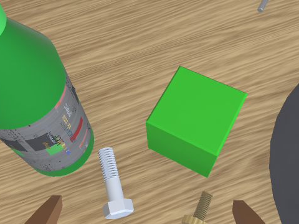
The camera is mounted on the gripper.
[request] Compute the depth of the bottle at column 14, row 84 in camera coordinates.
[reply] 15.3 cm
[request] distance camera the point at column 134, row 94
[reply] 28.6 cm
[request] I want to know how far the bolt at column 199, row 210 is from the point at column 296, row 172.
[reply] 7.4 cm
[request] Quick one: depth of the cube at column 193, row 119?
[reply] 21.7 cm
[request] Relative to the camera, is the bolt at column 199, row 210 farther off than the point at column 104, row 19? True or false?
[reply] false
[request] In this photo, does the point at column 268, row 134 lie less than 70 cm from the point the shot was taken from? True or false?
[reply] true
